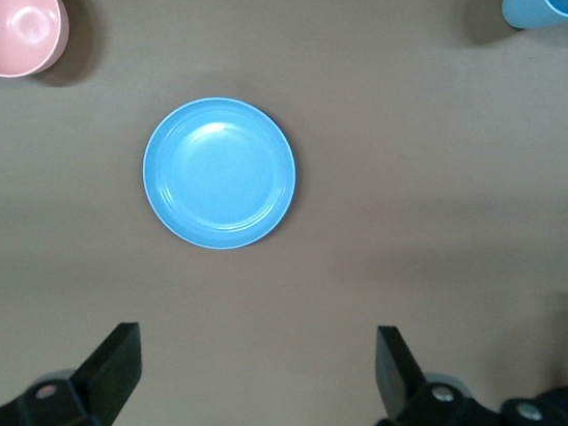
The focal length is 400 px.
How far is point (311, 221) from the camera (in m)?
0.547
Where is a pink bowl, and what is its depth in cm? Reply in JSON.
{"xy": [10, 21], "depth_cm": 50.0}
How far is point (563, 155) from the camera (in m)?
0.524
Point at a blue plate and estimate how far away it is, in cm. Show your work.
Pixel: (218, 161)
Edge pixels: (143, 173), (294, 173)
Apparent size = 294 - 143 = 151 px
Real size ≈ 19.8 cm
Depth = focal length × real size / apparent size = 400 × 19.8 / 151 = 52.5 cm
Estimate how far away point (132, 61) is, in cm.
52.0
